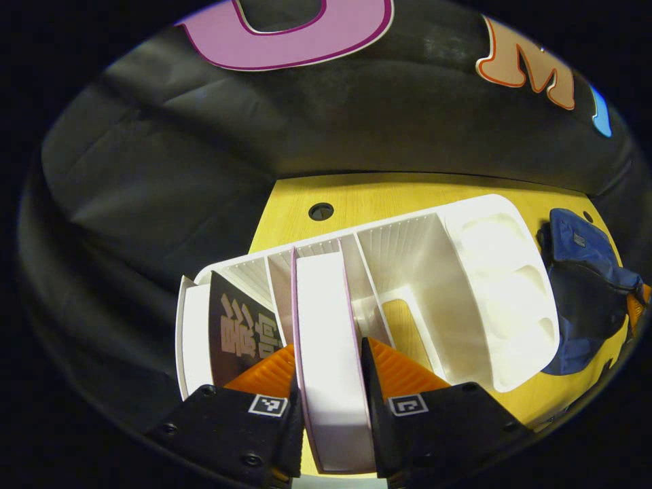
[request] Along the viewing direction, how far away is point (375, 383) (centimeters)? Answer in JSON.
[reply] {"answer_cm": 8.1}
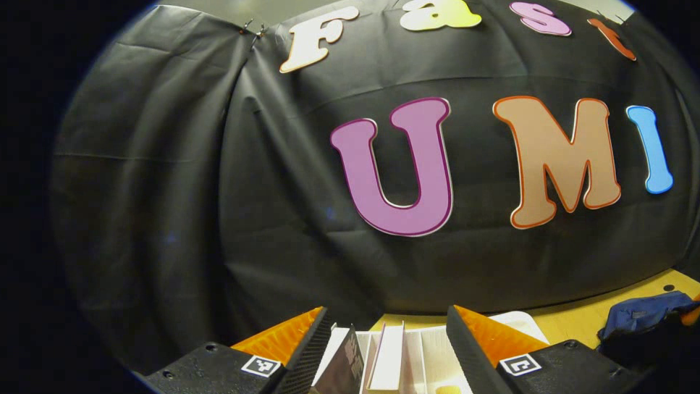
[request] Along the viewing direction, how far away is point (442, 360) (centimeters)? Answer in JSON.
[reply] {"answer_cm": 26.6}
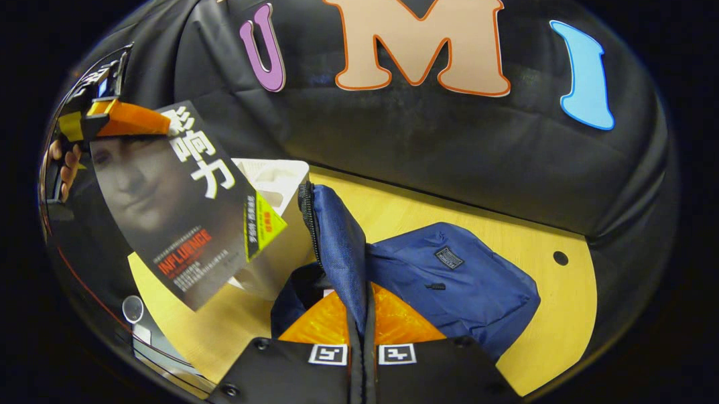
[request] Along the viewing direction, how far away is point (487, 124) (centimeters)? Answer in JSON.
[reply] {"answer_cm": 36.0}
